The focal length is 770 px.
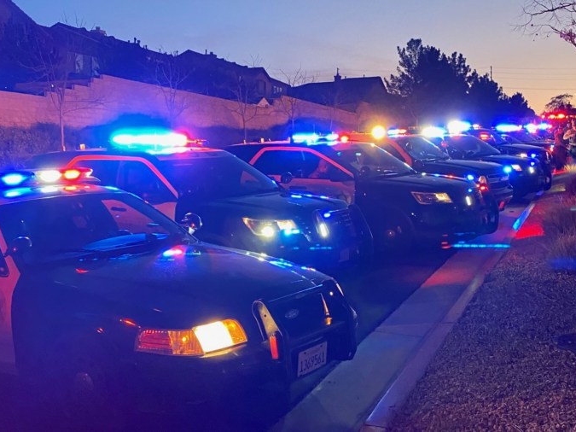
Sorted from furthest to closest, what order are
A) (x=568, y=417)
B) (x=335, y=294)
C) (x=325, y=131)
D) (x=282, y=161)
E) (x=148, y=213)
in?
(x=325, y=131) > (x=282, y=161) > (x=148, y=213) > (x=335, y=294) > (x=568, y=417)

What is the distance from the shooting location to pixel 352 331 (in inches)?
206

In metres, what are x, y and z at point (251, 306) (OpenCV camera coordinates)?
(-0.22, 0.54, 4.58)

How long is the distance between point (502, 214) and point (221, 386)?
11614 mm

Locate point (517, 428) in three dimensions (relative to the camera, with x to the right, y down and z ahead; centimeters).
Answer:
(130, 120, 429)

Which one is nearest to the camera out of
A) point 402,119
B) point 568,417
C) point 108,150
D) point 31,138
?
point 568,417

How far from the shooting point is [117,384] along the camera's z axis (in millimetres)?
4464

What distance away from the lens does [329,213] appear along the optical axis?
8488mm

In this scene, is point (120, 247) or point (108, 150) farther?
point (108, 150)

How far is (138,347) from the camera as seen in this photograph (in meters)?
4.40

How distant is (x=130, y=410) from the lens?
451 centimetres

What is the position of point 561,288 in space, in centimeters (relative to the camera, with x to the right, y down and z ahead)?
(275, 73, 761)

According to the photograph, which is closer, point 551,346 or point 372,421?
point 372,421

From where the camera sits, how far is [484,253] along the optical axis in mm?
10820

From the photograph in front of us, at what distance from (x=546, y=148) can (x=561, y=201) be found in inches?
391

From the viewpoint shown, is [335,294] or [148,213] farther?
[148,213]

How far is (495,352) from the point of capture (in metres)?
5.75

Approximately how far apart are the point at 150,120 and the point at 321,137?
839 inches

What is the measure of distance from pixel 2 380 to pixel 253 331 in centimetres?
270

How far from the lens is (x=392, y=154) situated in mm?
13271

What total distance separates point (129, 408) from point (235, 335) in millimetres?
743

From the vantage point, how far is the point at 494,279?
330 inches

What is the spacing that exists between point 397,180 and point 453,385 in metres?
6.26
